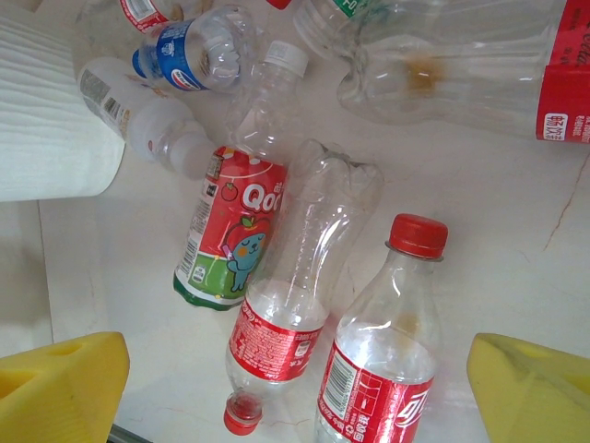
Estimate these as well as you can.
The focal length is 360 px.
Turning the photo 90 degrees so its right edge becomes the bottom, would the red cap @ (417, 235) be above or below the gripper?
below

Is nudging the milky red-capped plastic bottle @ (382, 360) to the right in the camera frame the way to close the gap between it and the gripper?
no

